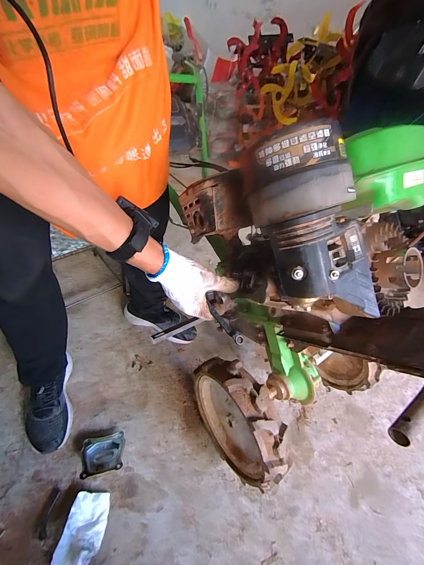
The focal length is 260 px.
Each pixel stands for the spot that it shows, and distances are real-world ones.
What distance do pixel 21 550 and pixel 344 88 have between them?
230.1 cm

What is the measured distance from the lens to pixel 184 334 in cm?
99.8

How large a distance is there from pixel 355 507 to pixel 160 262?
2.921 ft

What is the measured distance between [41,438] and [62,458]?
0.271ft

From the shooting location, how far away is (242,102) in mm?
2052

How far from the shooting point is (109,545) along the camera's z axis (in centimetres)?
59.9

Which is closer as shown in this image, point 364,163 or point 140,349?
point 364,163

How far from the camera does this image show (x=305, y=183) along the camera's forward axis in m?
0.294

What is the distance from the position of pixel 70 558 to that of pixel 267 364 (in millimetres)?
741

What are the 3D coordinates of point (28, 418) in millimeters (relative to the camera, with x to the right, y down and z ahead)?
(-524, 387, 733)

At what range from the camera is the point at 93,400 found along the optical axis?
2.784ft

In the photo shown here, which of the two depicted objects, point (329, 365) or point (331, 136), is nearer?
point (331, 136)

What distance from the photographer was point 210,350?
100.9 cm

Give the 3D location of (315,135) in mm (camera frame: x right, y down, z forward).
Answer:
(115, -164, 286)

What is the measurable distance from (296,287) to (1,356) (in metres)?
1.184

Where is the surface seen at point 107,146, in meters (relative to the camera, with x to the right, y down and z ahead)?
(-0.187, -0.244, 0.461)

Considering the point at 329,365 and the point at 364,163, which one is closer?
the point at 364,163

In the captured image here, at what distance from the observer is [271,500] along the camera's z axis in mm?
705

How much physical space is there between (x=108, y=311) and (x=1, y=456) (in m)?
0.571

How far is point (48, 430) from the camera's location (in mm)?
712

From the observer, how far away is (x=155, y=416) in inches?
32.48

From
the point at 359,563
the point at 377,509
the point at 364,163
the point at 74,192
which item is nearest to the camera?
the point at 74,192

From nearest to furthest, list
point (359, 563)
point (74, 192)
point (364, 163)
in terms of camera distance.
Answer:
point (74, 192) < point (364, 163) < point (359, 563)
